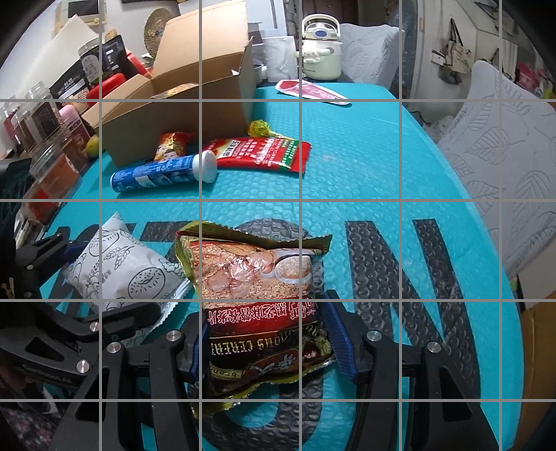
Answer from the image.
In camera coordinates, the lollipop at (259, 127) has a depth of 22.6 cm.
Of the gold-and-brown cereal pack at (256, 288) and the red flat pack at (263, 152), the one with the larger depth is the red flat pack.
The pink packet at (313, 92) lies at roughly 31.0 cm from the camera.
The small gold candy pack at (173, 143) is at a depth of 21.9 cm.
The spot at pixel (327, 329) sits 9.5 cm from the camera.
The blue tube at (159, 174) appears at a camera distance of 19.5 cm.
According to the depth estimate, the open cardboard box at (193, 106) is 21.1 cm from the camera.
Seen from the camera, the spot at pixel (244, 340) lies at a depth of 8.2 cm.
